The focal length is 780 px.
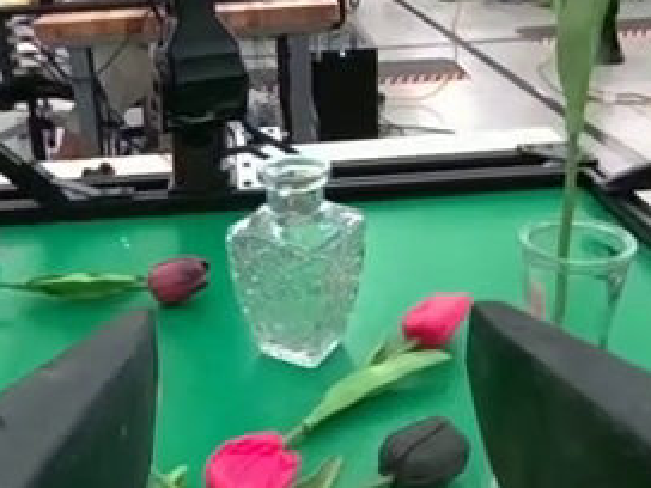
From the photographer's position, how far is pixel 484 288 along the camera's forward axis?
0.589 m

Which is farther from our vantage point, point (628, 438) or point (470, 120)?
point (470, 120)

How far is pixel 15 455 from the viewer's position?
6.3cm

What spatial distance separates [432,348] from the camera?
0.507 metres

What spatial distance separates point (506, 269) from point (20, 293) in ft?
1.246

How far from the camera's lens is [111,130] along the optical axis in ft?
6.750

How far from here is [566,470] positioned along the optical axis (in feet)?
0.284

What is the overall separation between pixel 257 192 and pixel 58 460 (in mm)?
675

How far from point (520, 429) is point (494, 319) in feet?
0.048

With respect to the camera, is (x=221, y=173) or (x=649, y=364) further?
(x=221, y=173)

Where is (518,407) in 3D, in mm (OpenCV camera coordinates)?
(23, 20, 97)

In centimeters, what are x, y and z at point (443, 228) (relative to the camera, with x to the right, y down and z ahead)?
(10.0, -1.4, 68.7)

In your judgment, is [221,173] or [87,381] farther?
[221,173]

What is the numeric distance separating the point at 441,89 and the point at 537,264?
3746 millimetres

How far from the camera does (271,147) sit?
2.651ft

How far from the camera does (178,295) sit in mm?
563

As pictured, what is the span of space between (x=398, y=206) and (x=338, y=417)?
12.15 inches

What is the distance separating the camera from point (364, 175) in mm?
782

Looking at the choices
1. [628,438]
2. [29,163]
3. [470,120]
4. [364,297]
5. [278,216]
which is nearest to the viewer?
[628,438]

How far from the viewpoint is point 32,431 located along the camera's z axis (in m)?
0.067

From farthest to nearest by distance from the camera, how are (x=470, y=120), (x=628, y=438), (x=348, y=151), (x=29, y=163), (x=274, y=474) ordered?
(x=470, y=120), (x=348, y=151), (x=29, y=163), (x=274, y=474), (x=628, y=438)

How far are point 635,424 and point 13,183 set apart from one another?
0.717 metres

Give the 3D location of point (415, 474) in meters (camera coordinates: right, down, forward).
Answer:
(0.042, 0.111, 0.385)
